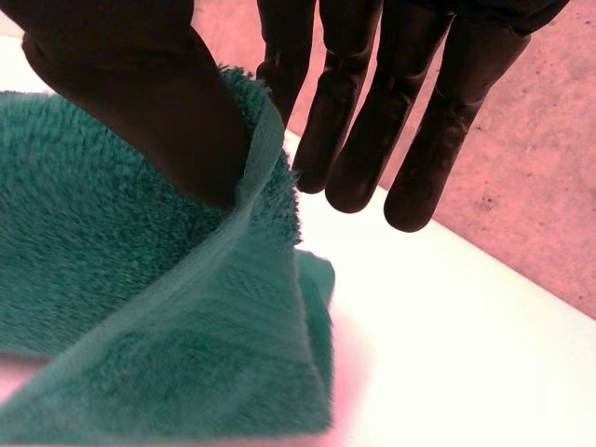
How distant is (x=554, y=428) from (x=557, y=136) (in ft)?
1.324

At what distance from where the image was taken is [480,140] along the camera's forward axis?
0.583 m

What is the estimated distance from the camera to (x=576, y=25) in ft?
1.609

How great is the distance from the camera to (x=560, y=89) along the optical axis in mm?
514

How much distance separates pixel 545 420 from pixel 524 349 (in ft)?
0.327

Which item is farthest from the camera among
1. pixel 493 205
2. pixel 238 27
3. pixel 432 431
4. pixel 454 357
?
pixel 238 27

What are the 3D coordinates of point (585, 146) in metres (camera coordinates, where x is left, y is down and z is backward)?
(-0.409, -0.104, -0.511)

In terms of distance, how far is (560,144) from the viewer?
52.7 cm

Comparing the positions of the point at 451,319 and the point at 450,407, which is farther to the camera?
the point at 451,319

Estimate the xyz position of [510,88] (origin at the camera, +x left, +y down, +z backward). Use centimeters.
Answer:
(-32.5, -19.9, -54.7)

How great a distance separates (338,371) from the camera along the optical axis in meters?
0.279

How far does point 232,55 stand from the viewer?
2.716 feet

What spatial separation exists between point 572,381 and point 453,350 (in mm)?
153

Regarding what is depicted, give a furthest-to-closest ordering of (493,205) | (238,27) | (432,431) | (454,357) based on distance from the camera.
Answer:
(238,27) → (493,205) → (454,357) → (432,431)

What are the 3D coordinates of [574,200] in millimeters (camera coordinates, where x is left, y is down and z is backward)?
(-408, -29, -531)

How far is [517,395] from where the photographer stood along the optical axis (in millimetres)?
326

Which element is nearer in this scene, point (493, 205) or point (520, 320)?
point (520, 320)

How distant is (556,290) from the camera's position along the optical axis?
0.567m

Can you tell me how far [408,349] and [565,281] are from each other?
1.278 ft

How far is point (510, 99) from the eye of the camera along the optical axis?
1.803 ft

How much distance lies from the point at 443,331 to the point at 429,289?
74mm

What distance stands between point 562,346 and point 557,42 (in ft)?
1.340

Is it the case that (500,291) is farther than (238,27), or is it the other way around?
(238,27)
